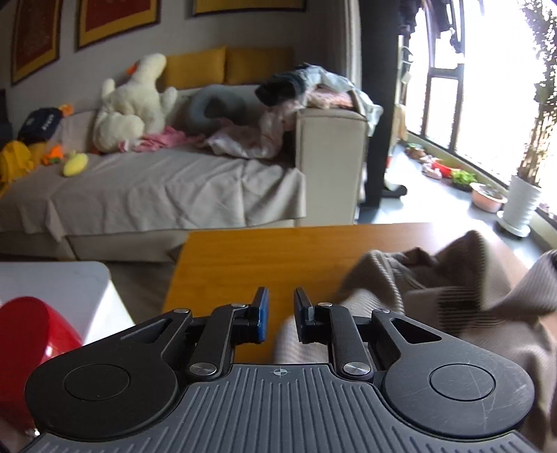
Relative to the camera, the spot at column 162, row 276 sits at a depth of 101.2 centimetres.
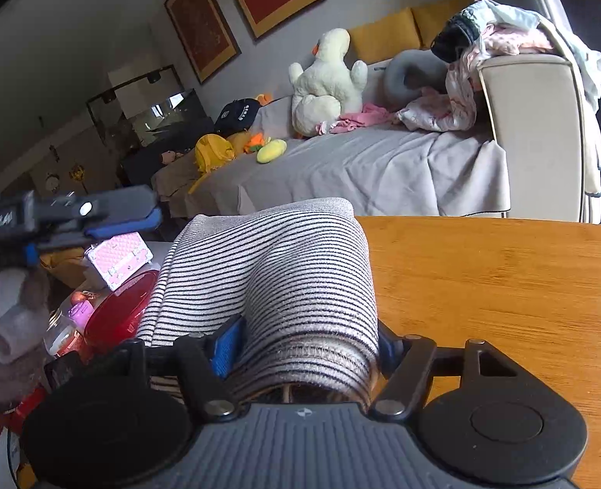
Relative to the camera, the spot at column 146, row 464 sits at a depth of 3.7 centimetres.
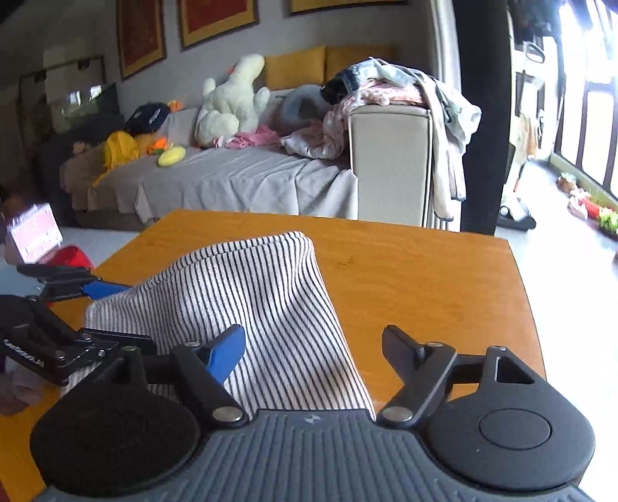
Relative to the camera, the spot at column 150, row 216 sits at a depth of 131.9 centimetres.
